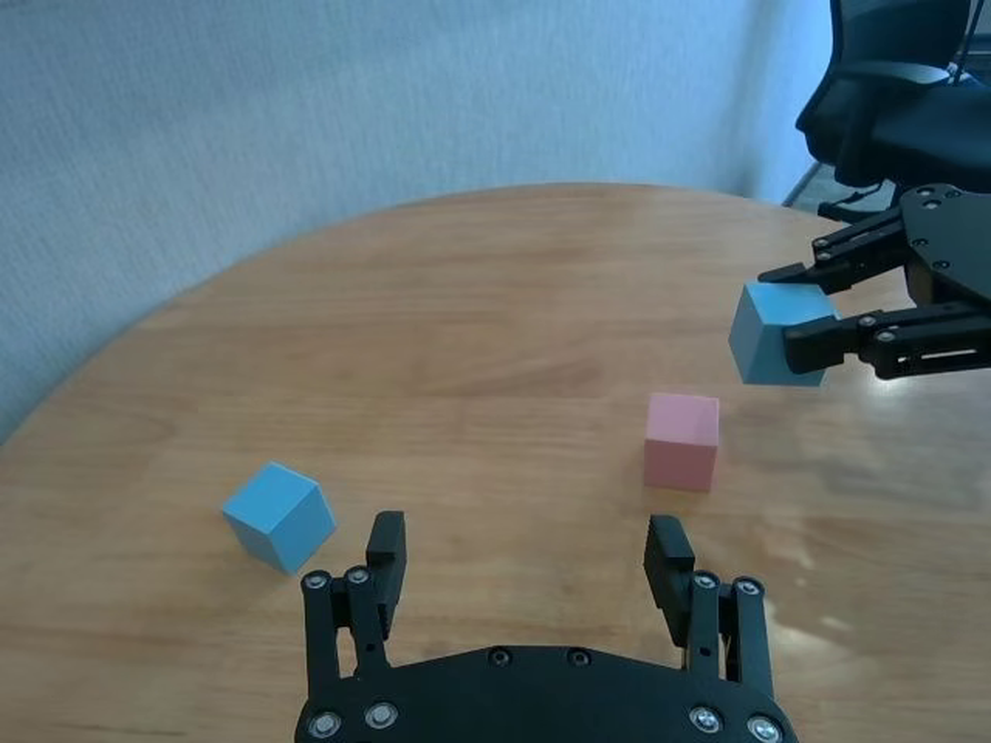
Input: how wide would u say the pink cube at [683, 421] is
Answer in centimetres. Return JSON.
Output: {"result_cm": 2.9}
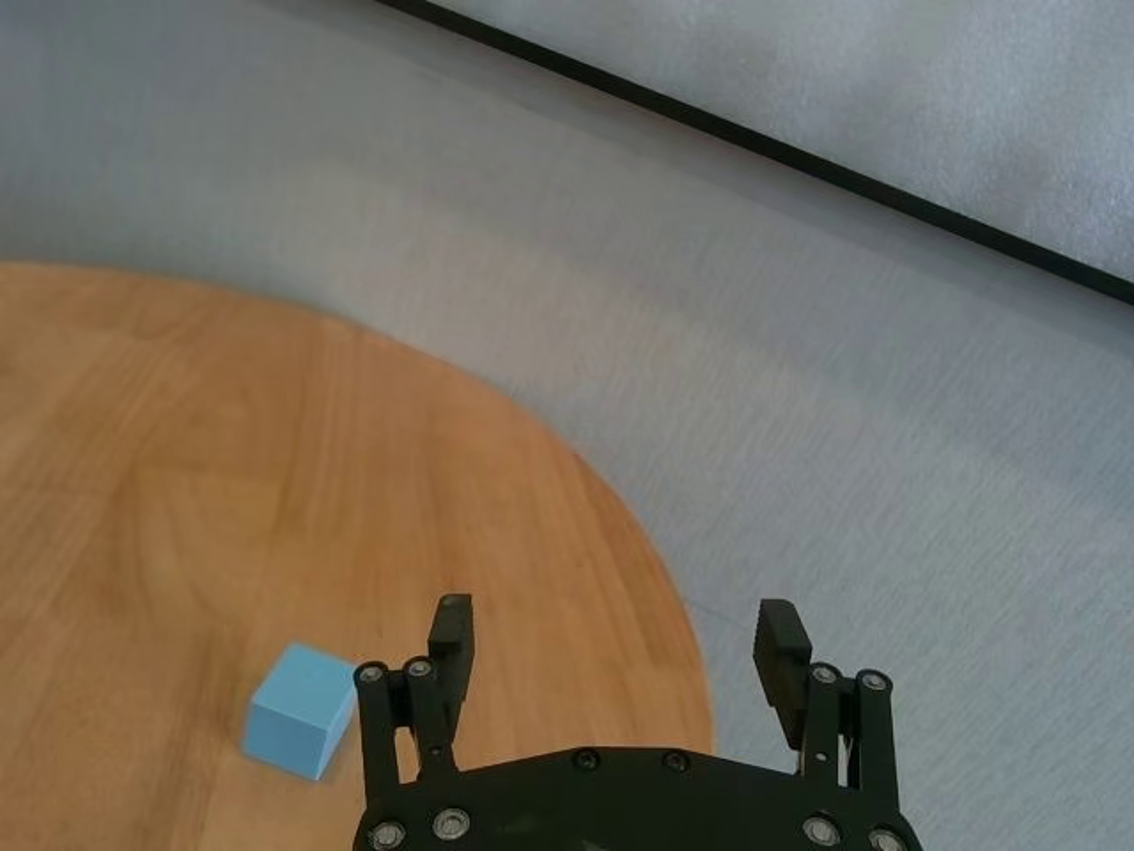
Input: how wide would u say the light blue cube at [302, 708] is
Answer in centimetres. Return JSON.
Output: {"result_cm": 3.3}
